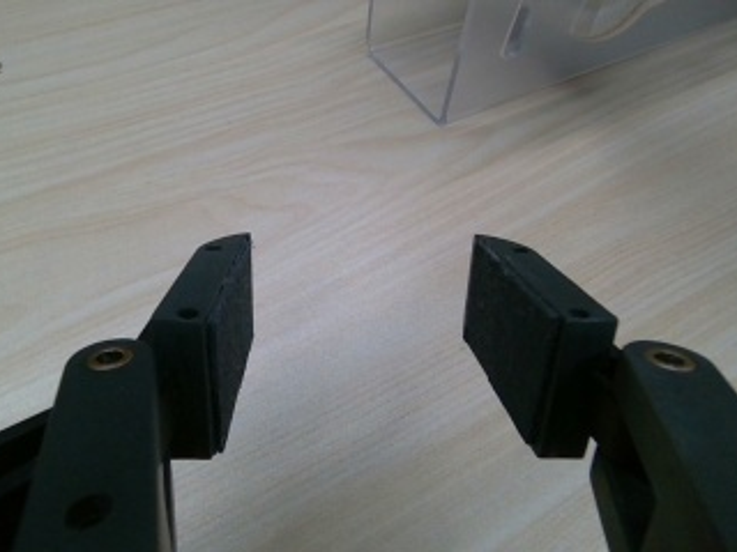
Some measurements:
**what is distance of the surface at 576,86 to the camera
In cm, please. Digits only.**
25.5

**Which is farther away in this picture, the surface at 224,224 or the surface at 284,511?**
surface at 224,224

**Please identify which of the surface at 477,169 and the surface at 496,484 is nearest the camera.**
surface at 496,484

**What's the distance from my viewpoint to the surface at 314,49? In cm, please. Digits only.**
25.9

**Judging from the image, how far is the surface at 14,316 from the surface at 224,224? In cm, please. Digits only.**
7.8

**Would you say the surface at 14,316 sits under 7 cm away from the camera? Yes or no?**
No

